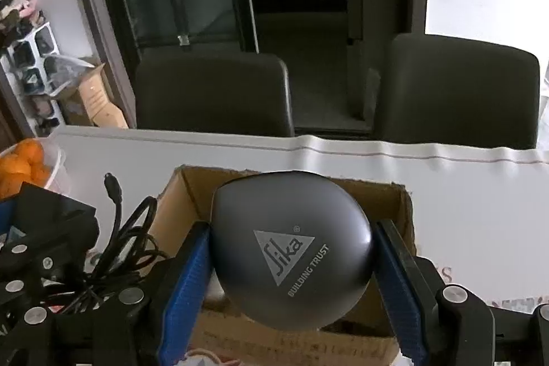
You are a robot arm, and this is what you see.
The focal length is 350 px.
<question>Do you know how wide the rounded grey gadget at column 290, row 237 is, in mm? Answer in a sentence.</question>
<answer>Side to side, the width of the rounded grey gadget at column 290, row 237 is about 52mm.</answer>
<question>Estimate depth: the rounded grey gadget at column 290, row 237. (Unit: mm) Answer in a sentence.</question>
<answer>The depth of the rounded grey gadget at column 290, row 237 is 101mm.</answer>
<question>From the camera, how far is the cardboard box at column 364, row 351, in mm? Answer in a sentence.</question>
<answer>The cardboard box at column 364, row 351 has a depth from the camera of 213mm.</answer>
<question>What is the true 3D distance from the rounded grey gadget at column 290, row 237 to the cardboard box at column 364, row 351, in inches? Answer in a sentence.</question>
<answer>Going straight from the rounded grey gadget at column 290, row 237 to the cardboard box at column 364, row 351 covers 6.9in.</answer>
